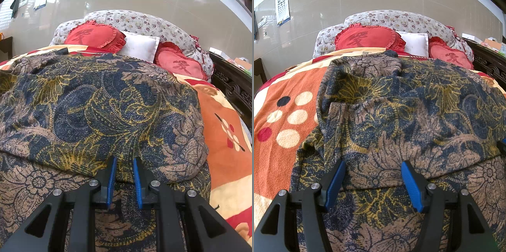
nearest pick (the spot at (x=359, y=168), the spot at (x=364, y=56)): The spot at (x=359, y=168)
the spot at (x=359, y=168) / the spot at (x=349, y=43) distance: 670mm
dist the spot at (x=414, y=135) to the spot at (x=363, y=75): 119mm
